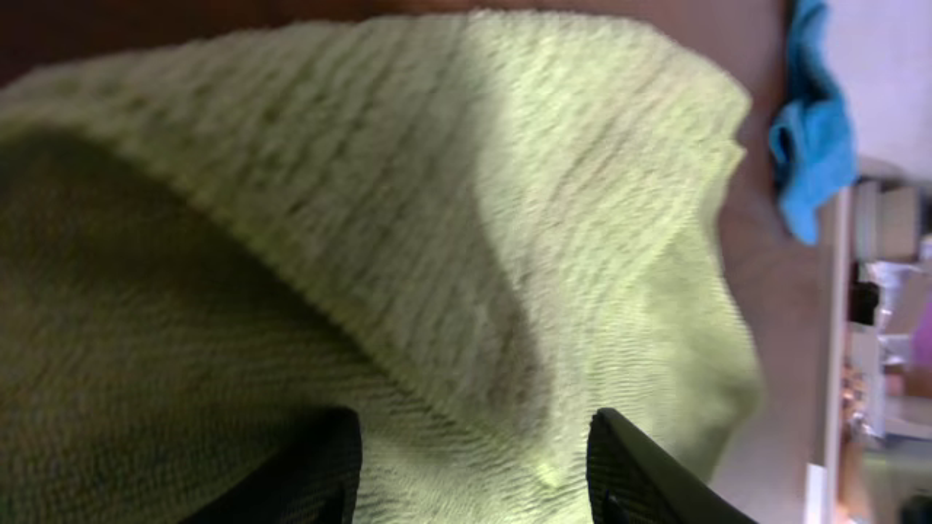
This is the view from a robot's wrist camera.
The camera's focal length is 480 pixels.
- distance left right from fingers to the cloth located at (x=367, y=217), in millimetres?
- Left 19 mm
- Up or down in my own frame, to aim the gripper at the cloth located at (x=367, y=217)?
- Up
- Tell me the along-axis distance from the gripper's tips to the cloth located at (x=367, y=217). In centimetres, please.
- 1.8 cm
